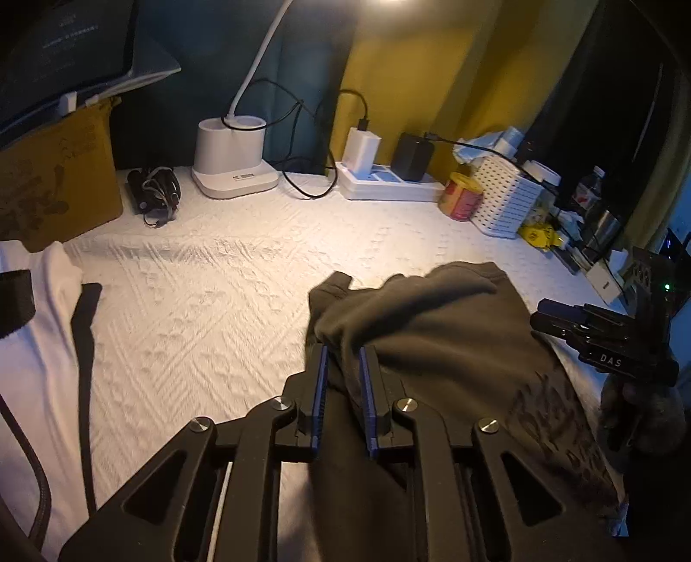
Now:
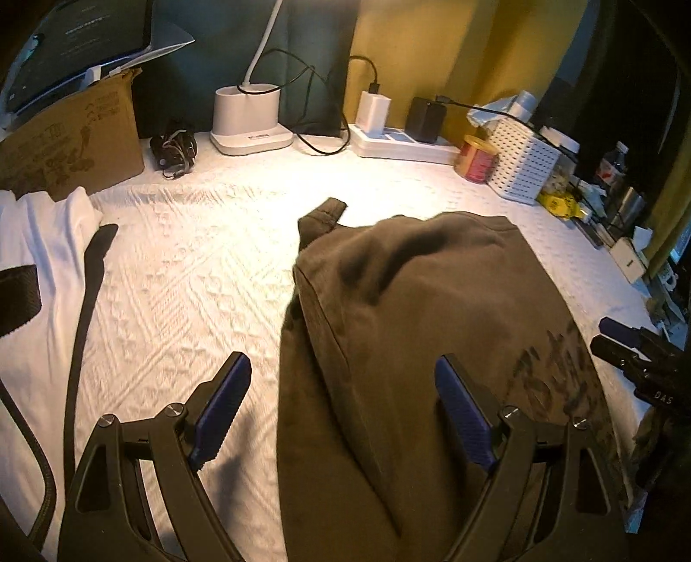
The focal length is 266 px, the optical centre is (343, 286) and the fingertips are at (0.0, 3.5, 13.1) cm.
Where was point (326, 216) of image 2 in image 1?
[338, 290]
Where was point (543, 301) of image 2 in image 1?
[532, 343]
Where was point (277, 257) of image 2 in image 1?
[281, 330]
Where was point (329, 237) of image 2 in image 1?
[340, 306]
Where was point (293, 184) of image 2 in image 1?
[285, 238]
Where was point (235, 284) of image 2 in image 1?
[243, 362]
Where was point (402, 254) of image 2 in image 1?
[409, 314]
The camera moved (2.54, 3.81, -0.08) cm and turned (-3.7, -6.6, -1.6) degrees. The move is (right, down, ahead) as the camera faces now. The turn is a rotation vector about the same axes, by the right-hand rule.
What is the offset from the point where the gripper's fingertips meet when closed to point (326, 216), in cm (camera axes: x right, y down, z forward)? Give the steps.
In image 1: (338, 290)
Lens distortion: small
With the camera's turn undone = (338, 290) rotated by (3.7, 6.6, 1.6) degrees = (369, 273)
Shift in y = 273 - 216 = 57 px
Pixels from centre = 273 - 286 = -13 px
Depth = (focal length × move down - pixels from centre × move ahead) / shift = (266 × 3.81 - (-13) × (-0.08)) / 57 = (1013.46 - 1.04) / 57 = 1012.42 / 57 = 17.8 cm
Right of the camera ≈ -1.2 cm
Down from the camera ≈ -4.8 cm
From the fingertips = (right, down, depth) - fingertips = (-1.2, -4.8, 17.8) - (0.0, 3.5, 13.1) = (-1.2, -8.3, 4.7) cm
Between the fingers? no
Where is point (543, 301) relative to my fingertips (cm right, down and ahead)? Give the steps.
In image 1: (532, 343)
Lens distortion: too large to triangulate
Depth by eye ≈ 18.3 cm
Right of the camera ≈ 17.4 cm
Down from the camera ≈ 1.3 cm
From the fingertips = (right, down, depth) - fingertips = (17.4, 1.3, 18.3) - (0.0, 3.5, 13.1) = (17.4, -2.2, 5.2) cm
Between the fingers? no
